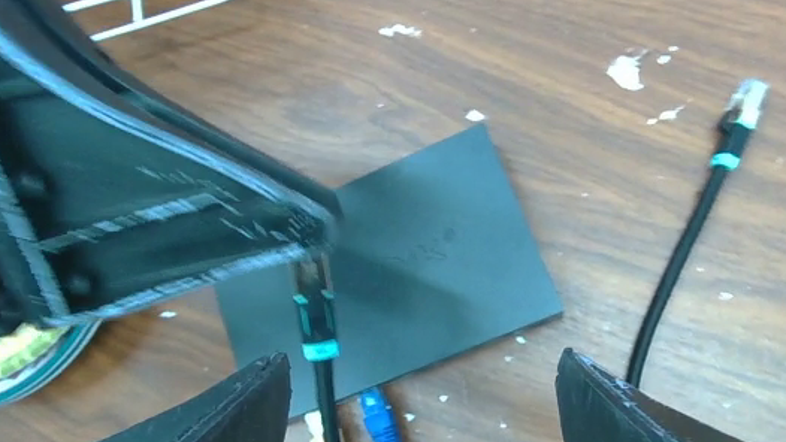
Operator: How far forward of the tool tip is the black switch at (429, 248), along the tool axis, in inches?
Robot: 4 in
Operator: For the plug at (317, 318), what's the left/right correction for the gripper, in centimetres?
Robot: left: 3 cm
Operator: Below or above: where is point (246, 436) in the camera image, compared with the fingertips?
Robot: below
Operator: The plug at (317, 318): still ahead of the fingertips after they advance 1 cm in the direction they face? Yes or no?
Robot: yes
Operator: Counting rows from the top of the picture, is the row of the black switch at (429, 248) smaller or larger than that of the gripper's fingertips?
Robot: smaller
